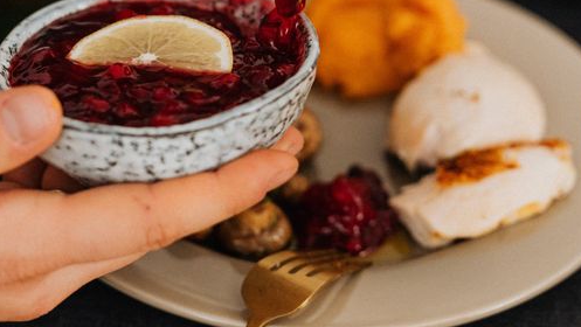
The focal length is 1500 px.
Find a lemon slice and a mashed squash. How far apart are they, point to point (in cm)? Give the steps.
Lemon slice: pixel (157, 44), depth ~ 54.3 cm
Mashed squash: pixel (382, 28), depth ~ 68.4 cm
Difference in the image plane ~ 9.4 cm
Depth difference = 68.4 - 54.3 = 14.1 cm
Distance = sqrt(difference in the image plane**2 + depth difference**2) = sqrt(9.4**2 + 14.1**2) = 16.9 cm
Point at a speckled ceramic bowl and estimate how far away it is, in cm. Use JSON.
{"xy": [180, 139], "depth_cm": 50.0}
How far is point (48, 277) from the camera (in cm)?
51.1
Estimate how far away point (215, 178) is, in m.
0.508
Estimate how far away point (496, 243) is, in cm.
58.1
